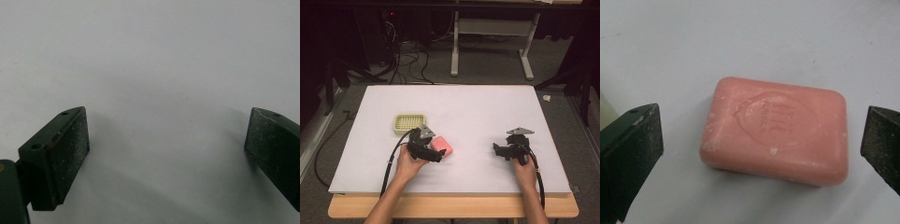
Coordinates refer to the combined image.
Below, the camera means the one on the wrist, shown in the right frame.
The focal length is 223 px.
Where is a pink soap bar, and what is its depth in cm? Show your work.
Location: (774, 130)
Opposite edges: (708, 119), (847, 142)
Size in pixels = √((847 - 708)² + (142 - 119)²) = 141 px
Physical size ≈ 7.3 cm
Depth = focal length · physical size / size in pixels = 223 · 7.3 / 141 = 11.5 cm
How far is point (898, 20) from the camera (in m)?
0.195
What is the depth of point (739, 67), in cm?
17.2
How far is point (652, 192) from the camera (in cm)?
12.8
